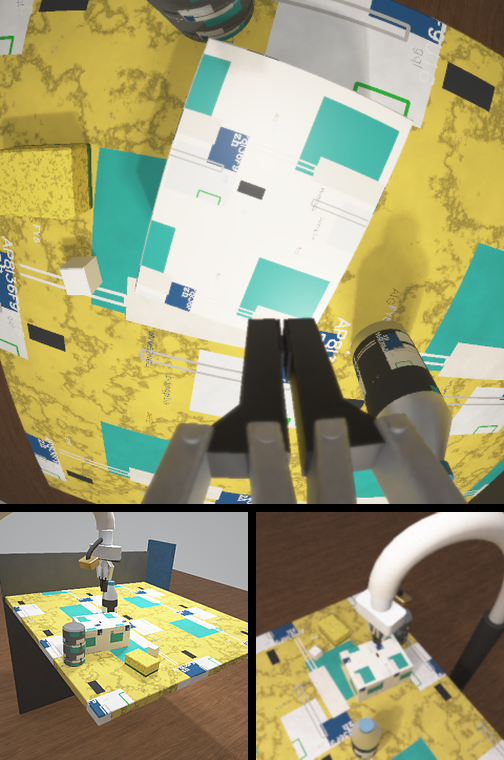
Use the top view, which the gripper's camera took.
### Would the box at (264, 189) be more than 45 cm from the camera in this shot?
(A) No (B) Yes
A

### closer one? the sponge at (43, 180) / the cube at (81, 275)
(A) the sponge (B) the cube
A

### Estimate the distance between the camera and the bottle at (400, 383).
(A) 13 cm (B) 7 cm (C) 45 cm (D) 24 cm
D

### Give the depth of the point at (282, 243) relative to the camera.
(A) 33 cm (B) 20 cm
B

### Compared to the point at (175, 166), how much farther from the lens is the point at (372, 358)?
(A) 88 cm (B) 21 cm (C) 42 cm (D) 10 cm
D

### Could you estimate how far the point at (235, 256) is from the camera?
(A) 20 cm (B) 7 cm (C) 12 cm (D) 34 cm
A

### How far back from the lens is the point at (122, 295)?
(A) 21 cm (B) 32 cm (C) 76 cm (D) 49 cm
B

